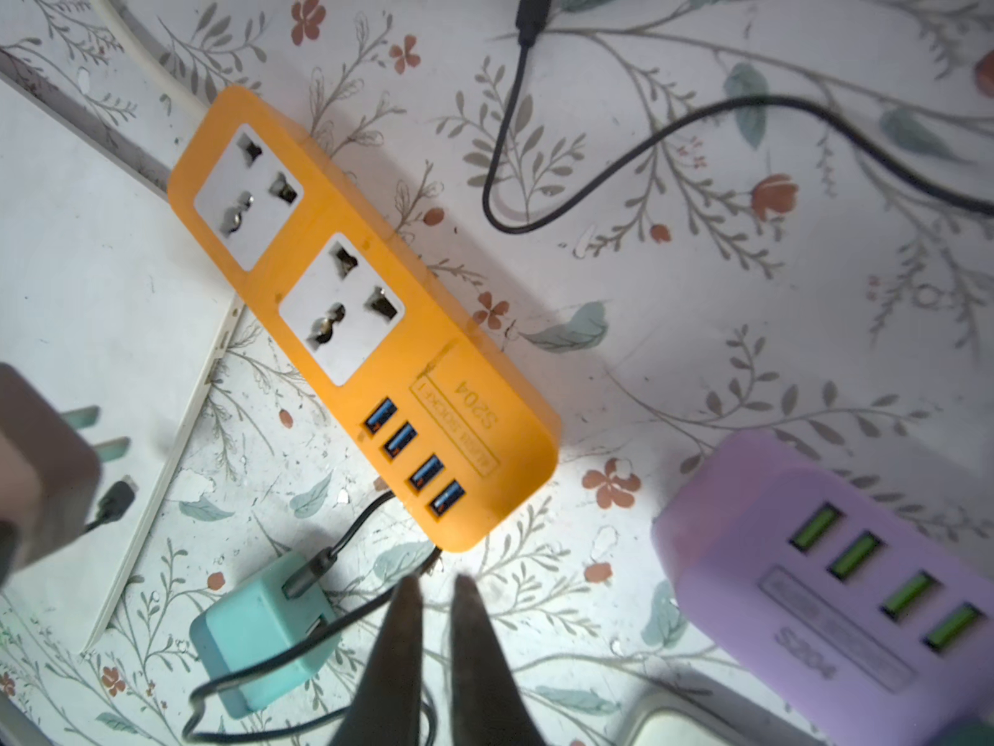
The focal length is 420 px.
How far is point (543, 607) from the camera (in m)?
0.150
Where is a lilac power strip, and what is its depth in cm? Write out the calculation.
Location: (886, 641)
Endpoints: (778, 693), (899, 518)
Apparent size = √((899 - 778)² + (693 - 518)²) = 213 px
Actual size ≈ 4.8 cm
Distance = focal length · actual size / apparent size = 420 · 4.8 / 213 = 9.5 cm
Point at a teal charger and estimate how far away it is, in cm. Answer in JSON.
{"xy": [253, 623], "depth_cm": 15.7}
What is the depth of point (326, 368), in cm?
13.5
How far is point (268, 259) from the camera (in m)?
0.140
